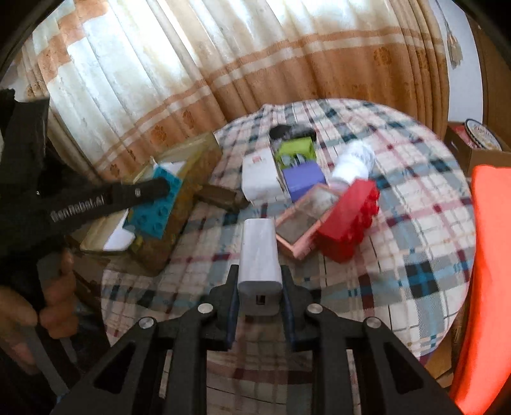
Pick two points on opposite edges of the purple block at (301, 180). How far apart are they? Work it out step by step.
True span ≈ 3.8 cm
Endpoints: (287, 186), (323, 173)
Span in pixels = √((323 - 287)² + (186 - 173)²) = 38 px
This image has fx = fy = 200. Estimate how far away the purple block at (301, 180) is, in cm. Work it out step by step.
Depth = focal length · true span / span in pixels = 200 · 3.8 / 38 = 20.0 cm
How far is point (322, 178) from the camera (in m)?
0.178
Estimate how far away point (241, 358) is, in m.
0.103
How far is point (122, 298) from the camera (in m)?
0.188
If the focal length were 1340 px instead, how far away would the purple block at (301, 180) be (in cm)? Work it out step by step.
Depth = focal length · true span / span in pixels = 1340 · 3.8 / 38 = 134.0 cm
